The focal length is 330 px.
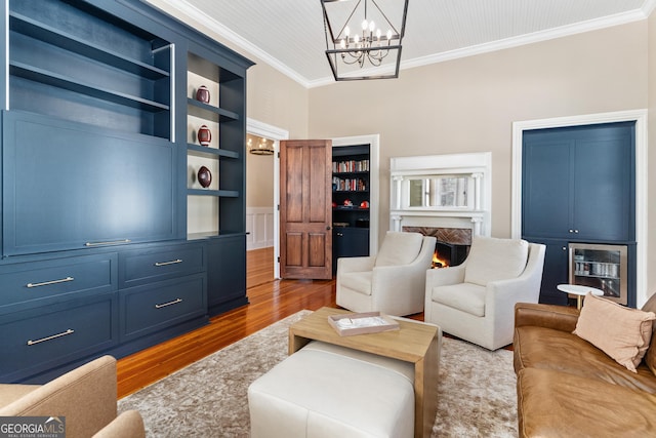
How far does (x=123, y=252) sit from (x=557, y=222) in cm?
480

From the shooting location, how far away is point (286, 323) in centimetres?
327

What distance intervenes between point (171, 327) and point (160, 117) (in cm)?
196

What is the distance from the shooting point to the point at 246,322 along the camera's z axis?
332 cm

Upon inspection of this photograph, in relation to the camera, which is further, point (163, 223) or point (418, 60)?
point (418, 60)

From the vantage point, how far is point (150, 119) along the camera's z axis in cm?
315

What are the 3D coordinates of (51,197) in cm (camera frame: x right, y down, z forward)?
(-185, -14, 218)

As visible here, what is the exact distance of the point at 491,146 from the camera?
14.7 ft

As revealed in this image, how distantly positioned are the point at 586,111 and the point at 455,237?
217cm

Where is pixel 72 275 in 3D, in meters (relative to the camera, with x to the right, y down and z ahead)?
(-1.77, 0.39, 2.25)

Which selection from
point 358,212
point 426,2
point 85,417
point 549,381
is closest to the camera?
point 85,417

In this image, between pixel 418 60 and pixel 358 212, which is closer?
pixel 418 60

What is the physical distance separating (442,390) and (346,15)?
388 cm

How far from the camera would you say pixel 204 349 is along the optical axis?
106 inches

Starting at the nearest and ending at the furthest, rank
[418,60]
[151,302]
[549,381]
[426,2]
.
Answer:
[549,381] < [151,302] < [426,2] < [418,60]

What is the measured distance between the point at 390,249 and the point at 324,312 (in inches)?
73.1

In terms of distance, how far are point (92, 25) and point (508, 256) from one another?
4.17m

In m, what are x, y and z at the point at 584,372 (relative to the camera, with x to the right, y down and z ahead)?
(1.21, 0.73, 1.54)

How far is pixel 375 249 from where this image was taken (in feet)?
17.4

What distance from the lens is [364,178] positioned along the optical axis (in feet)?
19.0

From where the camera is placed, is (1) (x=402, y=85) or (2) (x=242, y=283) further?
(1) (x=402, y=85)

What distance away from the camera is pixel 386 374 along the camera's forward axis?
4.95 ft

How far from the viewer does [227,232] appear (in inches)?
152
